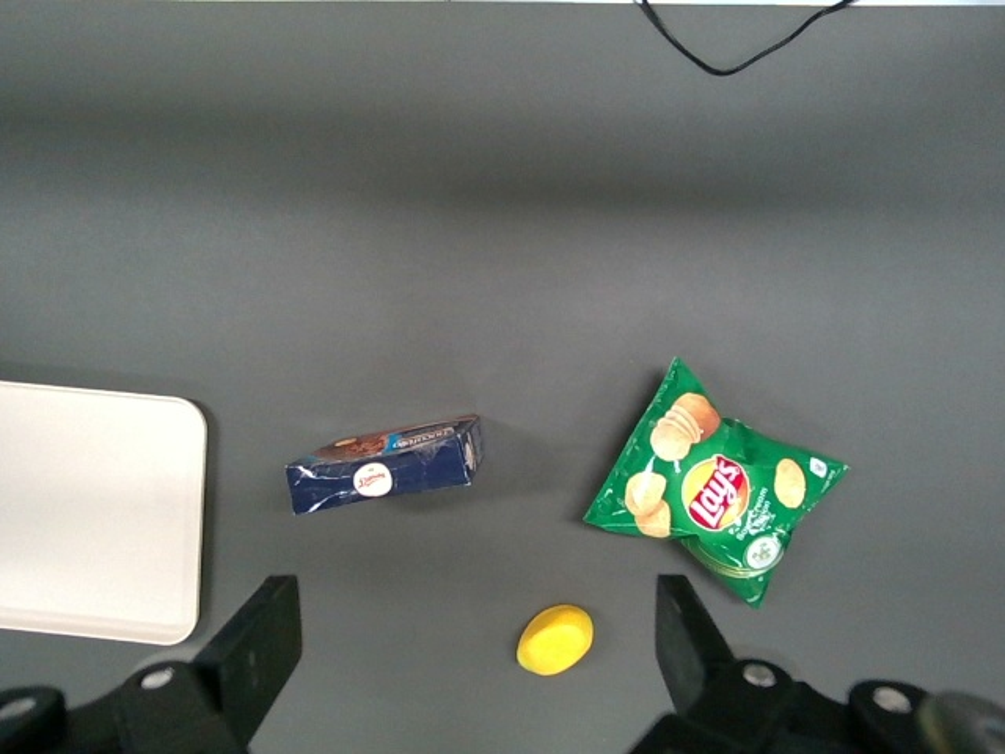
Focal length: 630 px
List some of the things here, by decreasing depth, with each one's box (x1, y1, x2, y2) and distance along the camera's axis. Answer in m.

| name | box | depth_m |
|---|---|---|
| yellow lemon | [517, 605, 594, 675] | 0.586 |
| green chip bag | [584, 360, 848, 606] | 0.553 |
| dark blue snack box | [286, 415, 482, 515] | 0.460 |

